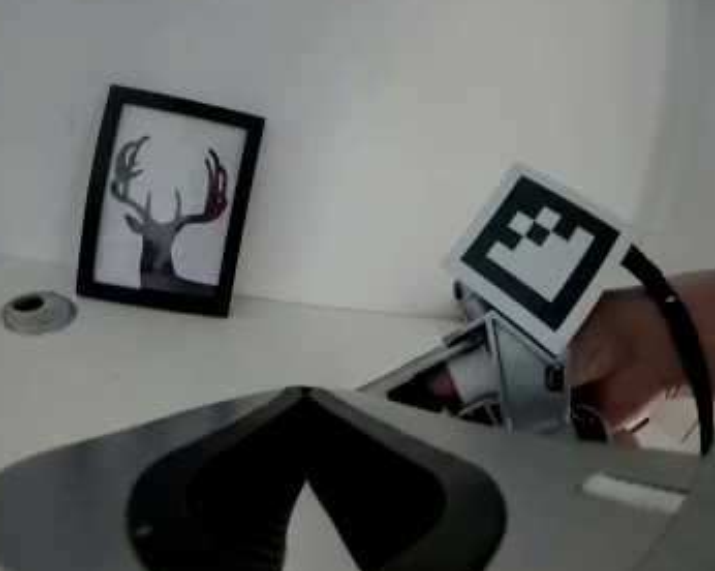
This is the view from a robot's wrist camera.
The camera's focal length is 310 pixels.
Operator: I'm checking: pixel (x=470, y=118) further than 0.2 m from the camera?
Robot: yes
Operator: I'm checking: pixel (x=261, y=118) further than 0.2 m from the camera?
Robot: yes
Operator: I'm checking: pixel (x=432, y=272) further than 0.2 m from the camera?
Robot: yes
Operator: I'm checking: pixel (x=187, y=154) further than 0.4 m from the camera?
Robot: no
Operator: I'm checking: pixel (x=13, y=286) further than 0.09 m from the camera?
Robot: yes
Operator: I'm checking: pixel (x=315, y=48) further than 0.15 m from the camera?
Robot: yes
